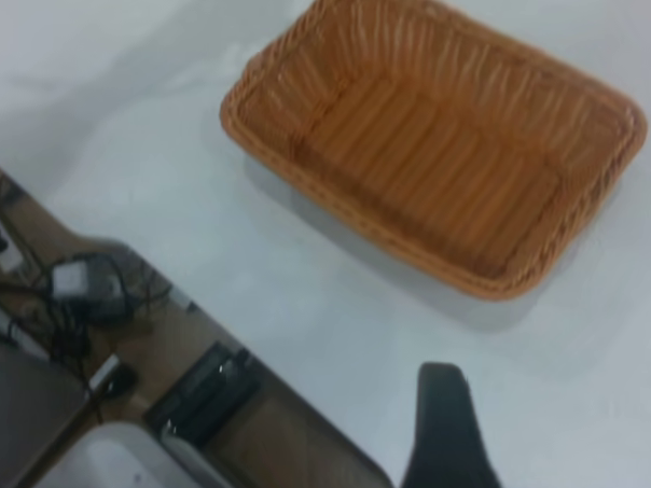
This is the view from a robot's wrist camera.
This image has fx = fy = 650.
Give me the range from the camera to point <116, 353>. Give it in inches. 59 inches.
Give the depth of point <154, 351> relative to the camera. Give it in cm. 150 centimeters.
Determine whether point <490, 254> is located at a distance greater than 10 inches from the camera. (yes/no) Yes.
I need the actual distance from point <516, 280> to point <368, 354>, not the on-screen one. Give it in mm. 148 millimeters.
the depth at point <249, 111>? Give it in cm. 55 centimeters.
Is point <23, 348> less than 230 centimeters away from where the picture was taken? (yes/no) Yes.
